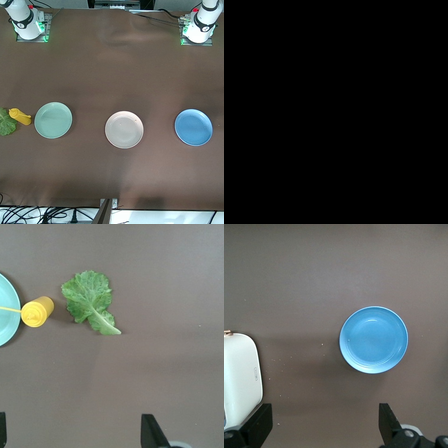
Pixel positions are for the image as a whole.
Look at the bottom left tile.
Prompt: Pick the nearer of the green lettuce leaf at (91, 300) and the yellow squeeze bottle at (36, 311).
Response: The yellow squeeze bottle

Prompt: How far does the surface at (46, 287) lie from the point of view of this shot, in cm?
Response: About 54.2 cm

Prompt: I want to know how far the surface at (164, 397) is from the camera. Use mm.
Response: About 636 mm

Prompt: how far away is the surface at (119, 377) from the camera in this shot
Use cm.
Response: About 61.2 cm

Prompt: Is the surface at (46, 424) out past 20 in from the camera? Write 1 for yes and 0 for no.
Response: 1

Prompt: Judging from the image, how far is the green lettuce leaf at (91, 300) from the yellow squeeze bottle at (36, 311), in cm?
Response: About 16.3 cm

